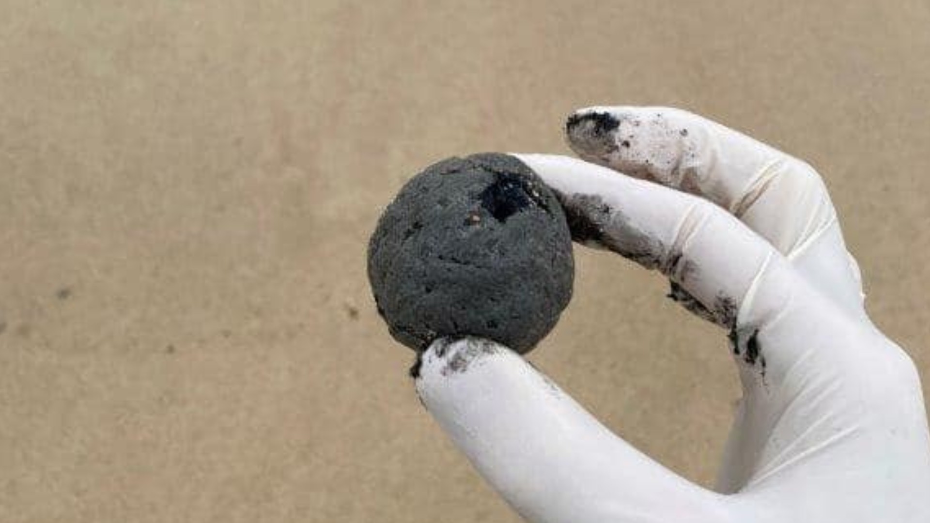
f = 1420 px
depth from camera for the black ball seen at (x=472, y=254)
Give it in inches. 11.1 in
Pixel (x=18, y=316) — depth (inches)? 16.5 in
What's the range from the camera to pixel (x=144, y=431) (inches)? 16.1 in
